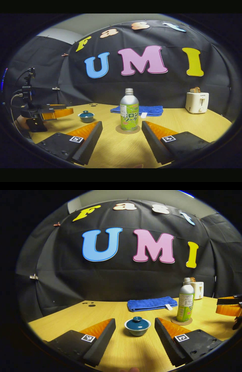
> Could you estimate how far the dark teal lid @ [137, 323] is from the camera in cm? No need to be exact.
~20 centimetres
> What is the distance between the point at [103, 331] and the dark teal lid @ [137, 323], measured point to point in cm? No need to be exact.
~14 centimetres
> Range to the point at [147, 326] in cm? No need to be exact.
~19 centimetres
